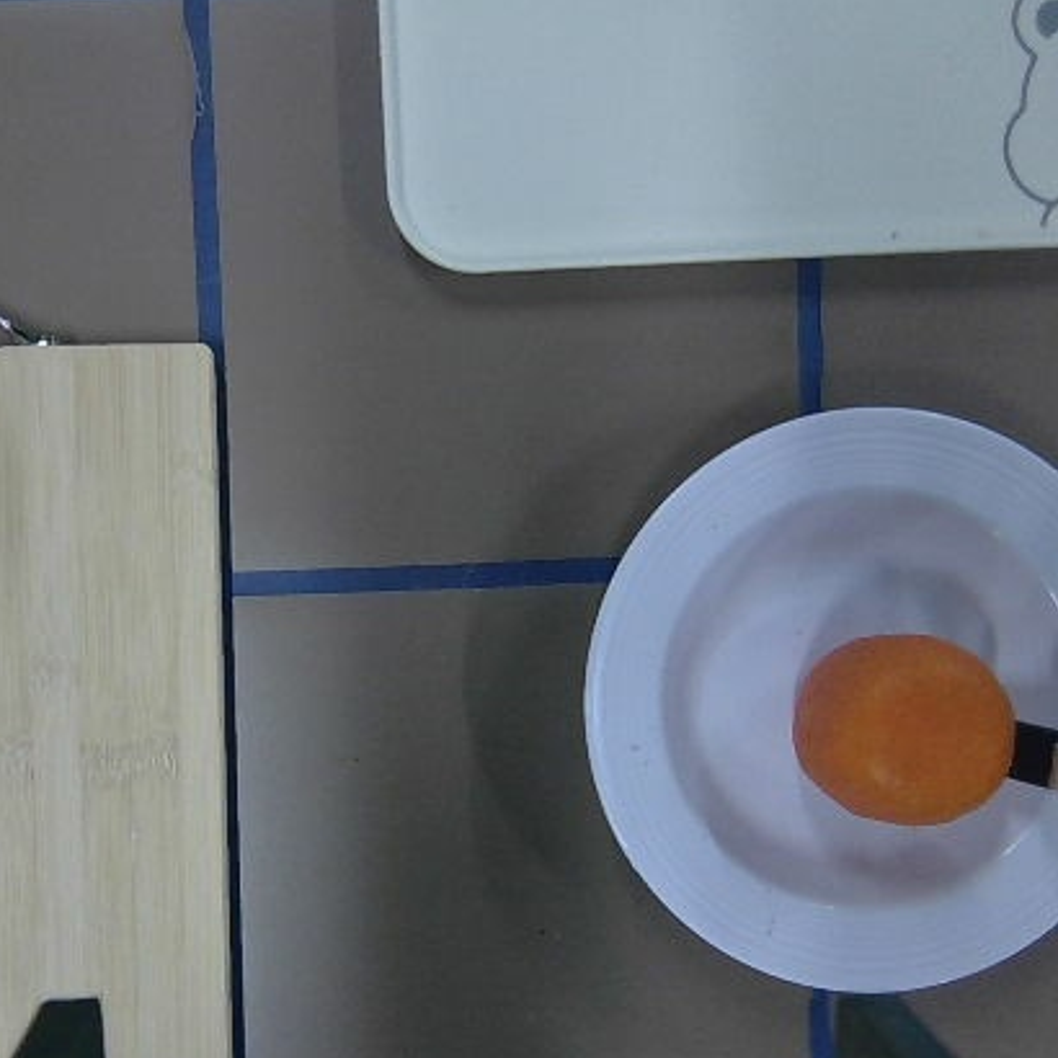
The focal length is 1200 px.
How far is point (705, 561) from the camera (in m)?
0.461
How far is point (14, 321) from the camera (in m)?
0.479
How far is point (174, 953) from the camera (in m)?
0.478
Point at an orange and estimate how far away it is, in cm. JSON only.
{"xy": [907, 723], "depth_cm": 41.8}
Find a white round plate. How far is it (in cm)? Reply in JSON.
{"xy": [855, 522], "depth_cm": 46.9}
